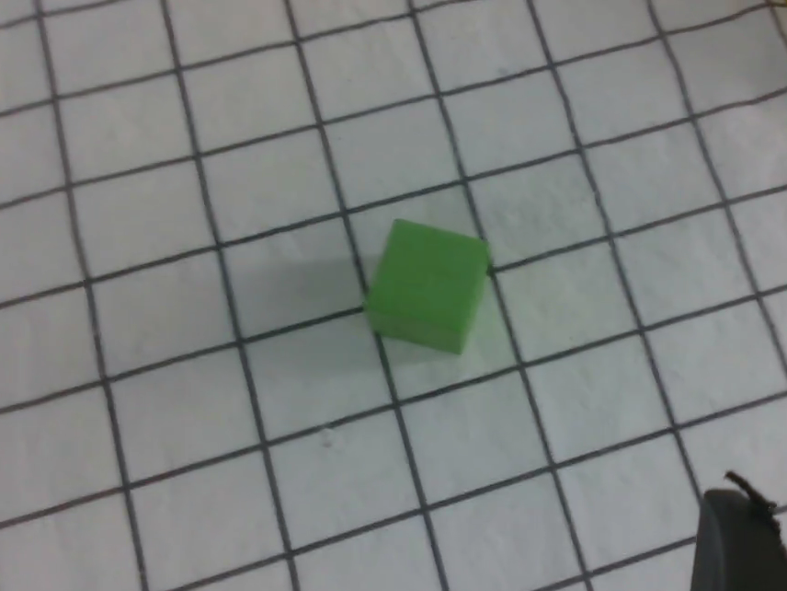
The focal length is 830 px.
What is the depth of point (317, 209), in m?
0.32
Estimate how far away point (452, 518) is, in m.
0.30
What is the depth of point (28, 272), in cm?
31.0
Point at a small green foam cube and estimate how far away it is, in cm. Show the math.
Location: (426, 285)
Edge pixels: (374, 272), (481, 300)
Size in the image = √((481 - 374)² + (300 - 272)²) = 111 px
Physical size ≈ 3.7 cm
Depth = focal length × physical size / size in the image = 830 × 3.7 / 111 = 27.7 cm
